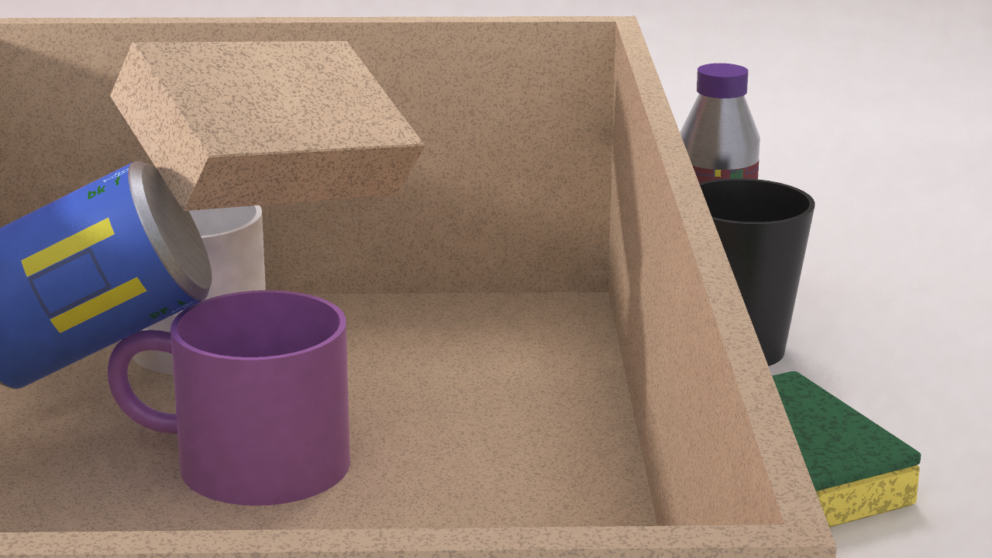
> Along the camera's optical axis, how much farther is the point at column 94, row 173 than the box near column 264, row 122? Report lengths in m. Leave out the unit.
0.177
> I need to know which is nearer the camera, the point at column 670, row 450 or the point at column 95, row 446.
point at column 670, row 450
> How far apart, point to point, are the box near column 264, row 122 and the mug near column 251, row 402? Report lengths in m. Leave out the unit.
0.143
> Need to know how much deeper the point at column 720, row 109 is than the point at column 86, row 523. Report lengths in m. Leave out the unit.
0.232
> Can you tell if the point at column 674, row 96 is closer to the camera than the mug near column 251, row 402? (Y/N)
N
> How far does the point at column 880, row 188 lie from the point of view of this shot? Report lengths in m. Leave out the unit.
1.321
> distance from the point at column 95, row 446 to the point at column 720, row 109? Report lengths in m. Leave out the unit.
0.413
